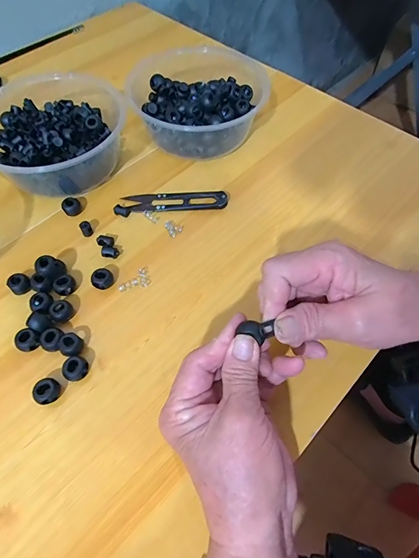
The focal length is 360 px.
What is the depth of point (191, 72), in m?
0.354
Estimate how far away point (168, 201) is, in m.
0.341
